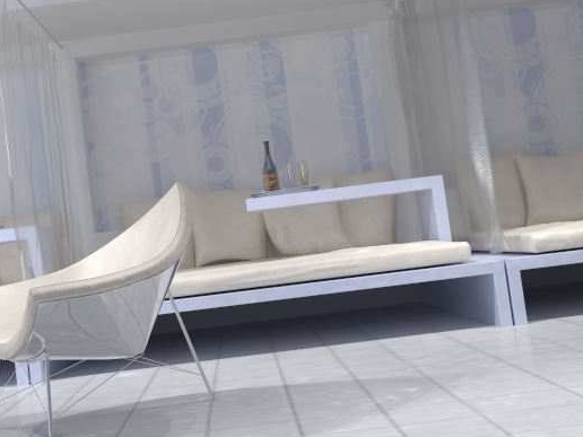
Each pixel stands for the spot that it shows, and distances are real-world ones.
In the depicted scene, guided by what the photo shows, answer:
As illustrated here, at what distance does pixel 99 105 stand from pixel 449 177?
256 cm

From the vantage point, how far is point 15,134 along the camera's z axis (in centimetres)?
483

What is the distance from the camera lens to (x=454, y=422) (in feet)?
8.66

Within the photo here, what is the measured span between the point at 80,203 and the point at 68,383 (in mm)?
2323

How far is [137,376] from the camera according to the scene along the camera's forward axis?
4379 mm

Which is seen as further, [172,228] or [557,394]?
[172,228]

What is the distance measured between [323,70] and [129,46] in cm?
134

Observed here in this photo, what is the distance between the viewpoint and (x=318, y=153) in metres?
6.85

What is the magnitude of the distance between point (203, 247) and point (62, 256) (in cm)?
94

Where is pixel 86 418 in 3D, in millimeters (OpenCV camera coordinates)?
(-694, 675, 3384)

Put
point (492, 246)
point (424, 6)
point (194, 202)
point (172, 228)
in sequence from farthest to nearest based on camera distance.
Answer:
point (194, 202) > point (424, 6) > point (492, 246) > point (172, 228)

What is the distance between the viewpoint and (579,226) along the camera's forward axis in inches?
191

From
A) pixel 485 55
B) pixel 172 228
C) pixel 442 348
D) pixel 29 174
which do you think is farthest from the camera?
pixel 485 55

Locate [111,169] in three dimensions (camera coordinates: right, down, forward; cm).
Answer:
(-123, -33, 677)

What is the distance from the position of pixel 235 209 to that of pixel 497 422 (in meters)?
4.06

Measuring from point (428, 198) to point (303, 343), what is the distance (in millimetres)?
1203

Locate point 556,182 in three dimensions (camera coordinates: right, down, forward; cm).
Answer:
(168, -24, 653)

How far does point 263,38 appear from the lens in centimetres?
682

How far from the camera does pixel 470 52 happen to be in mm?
4765

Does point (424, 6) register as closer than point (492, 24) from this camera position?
Yes

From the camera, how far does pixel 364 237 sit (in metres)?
6.48

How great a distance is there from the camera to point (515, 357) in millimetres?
3665

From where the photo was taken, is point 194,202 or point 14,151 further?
point 194,202
